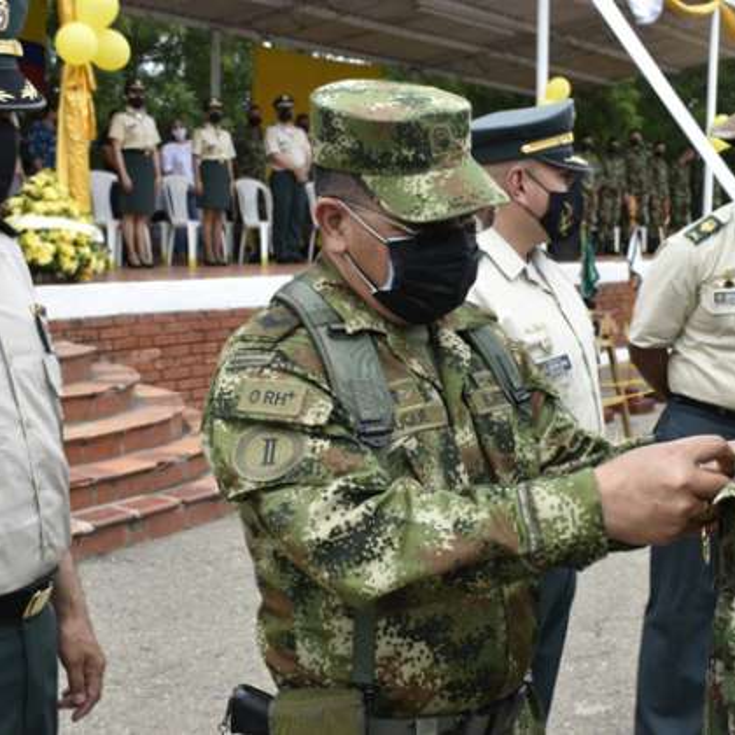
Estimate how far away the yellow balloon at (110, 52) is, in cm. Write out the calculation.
Edges: (110, 28), (110, 71)
Real span ~ 32.8 cm
Apparent span = 71 - 28 = 43 px
Focal length ~ 1000 px
Depth = focal length * real span / apparent span = 1000 * 32.8 / 43 = 762.8 cm
